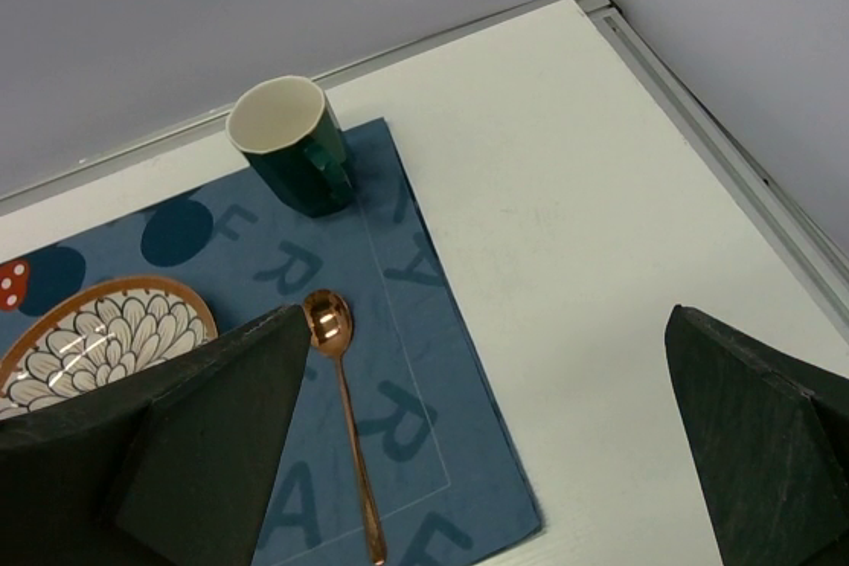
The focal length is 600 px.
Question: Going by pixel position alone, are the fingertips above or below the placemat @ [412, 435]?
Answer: In the camera image, the fingertips are above the placemat @ [412, 435].

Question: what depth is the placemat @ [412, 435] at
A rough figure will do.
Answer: In this image, the depth of the placemat @ [412, 435] is roughly 0.43 m.

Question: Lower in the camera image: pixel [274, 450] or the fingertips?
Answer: Pixel [274, 450] is lower in the camera image.

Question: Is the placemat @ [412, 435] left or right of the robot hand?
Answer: For alignment with the placemat @ [412, 435], the direction of travel is left.

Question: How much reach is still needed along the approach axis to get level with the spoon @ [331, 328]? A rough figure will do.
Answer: The approach depth from the fingertips to the spoon @ [331, 328] is about 0.17 m.

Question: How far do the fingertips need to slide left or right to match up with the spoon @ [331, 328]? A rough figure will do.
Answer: In the left-right direction, the spoon @ [331, 328] is displaced from the claw by 0.12 m left.

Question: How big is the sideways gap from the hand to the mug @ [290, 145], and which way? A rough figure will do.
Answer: I need to move sideways to line up with the mug @ [290, 145], and the move is 0.15 m left.

